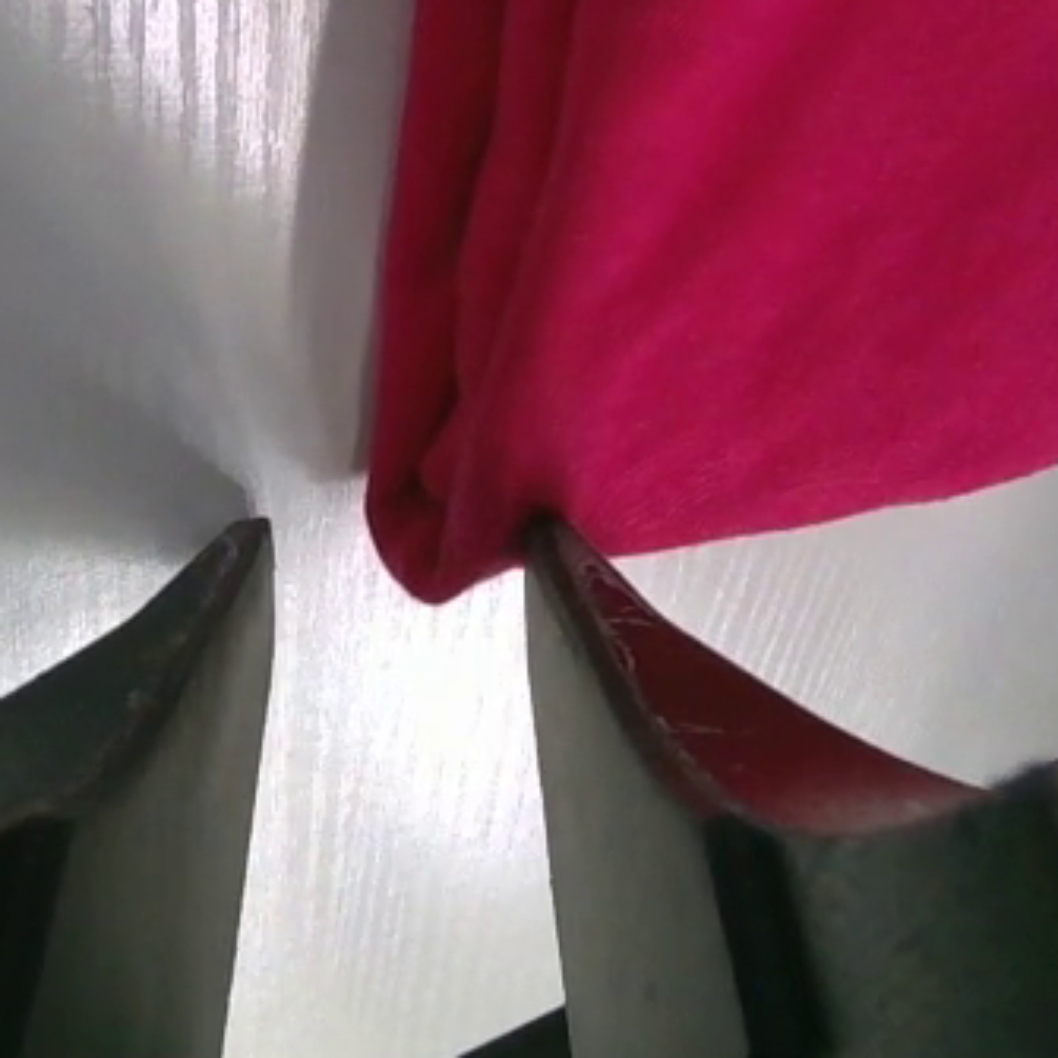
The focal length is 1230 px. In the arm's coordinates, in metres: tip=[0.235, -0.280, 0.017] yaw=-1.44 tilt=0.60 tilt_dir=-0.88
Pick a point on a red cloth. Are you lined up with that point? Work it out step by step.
Red cloth: at (907, 108)
Spot straight below the gripper: (372, 517)
Gap right in the picture ≈ 0.073 m
Gap up in the picture ≈ 0.042 m
Picture right, in the arm's axes = (cos(yaw), sin(yaw)) = (cos(-1.44), sin(-1.44)) = (0.130, -0.991)
Picture up, in the arm's axes = (-sin(yaw), cos(yaw)) = (0.991, 0.130)
Move = gap right × picture right + gap up × picture up = 0.073 × (0.130, -0.991) + 0.042 × (0.991, 0.130) = (0.051, -0.067) m
Target = tip + move = (0.235, -0.280) + (0.051, -0.067) = (0.286, -0.347) m
Distance to move = √(0.051² + (-0.067)²) = 0.084 m
Lined up (within 0.02 m)? 0.084 ≥ 0.02, so no
